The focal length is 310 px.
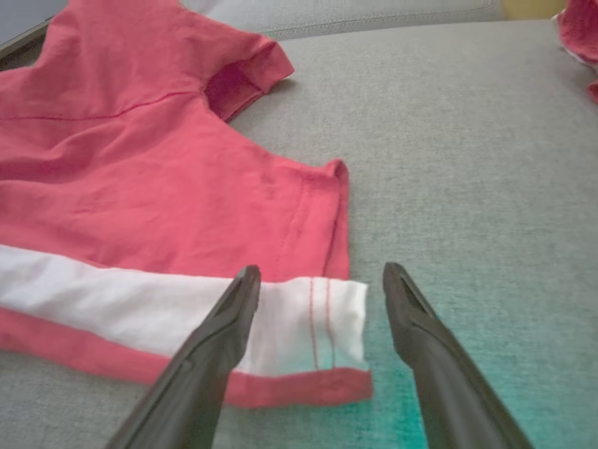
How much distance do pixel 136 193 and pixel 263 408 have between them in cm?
12.4

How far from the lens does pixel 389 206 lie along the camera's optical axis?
0.141 meters

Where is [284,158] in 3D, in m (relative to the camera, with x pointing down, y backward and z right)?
(-0.033, -0.158, -0.007)

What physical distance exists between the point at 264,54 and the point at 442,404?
22.9 centimetres

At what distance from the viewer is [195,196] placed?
5.93 inches

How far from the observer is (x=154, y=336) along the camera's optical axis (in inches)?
4.17

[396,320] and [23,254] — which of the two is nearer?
[396,320]

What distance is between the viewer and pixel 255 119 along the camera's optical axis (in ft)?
0.678

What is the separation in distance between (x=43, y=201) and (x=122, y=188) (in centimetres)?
3.9

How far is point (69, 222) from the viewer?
0.153 meters

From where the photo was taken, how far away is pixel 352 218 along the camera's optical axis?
14.0 cm

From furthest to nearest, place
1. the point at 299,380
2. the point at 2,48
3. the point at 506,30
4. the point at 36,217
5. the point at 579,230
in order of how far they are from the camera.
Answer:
the point at 2,48 > the point at 506,30 > the point at 36,217 > the point at 579,230 > the point at 299,380

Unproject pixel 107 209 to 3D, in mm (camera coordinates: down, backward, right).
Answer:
(-7, -159, -96)

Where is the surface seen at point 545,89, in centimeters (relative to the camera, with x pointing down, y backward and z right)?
(-8.5, -18.5, 15.4)

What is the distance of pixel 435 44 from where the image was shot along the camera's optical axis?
0.847ft

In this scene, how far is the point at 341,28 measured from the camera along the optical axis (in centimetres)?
51.0

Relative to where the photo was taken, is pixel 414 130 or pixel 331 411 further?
pixel 414 130

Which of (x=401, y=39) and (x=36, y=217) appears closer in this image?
(x=36, y=217)

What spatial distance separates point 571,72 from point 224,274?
9.99 inches

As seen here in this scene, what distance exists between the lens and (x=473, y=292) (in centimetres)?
11.0

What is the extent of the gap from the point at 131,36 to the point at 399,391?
0.231 metres

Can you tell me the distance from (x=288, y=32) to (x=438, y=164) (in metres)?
0.475

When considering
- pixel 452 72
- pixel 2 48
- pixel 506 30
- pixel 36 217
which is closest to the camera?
pixel 36 217
